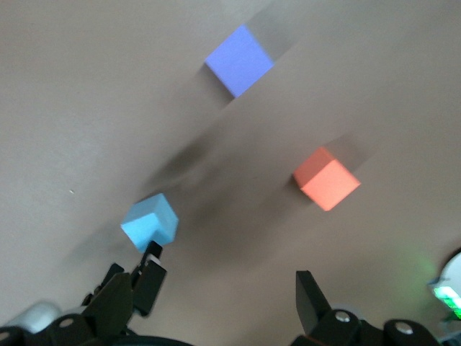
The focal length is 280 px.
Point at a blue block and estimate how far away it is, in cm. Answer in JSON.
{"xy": [150, 222], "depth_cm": 40.0}
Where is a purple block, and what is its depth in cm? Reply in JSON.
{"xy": [238, 60], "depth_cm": 32.7}
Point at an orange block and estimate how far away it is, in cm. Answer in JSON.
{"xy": [327, 179], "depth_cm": 40.1}
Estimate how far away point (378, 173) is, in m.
0.466
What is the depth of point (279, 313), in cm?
59.3
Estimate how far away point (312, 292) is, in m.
0.124
